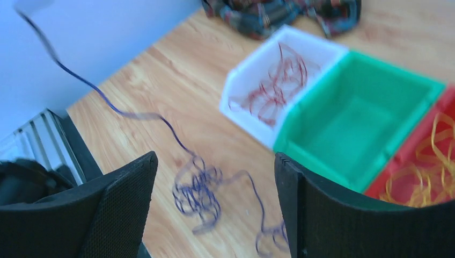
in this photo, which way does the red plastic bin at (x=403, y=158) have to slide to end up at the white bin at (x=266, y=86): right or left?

left

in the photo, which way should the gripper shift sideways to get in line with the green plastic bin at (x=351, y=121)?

right

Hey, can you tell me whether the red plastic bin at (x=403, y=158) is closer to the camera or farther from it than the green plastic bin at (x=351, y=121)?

closer

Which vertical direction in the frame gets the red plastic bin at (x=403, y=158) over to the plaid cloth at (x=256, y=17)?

up

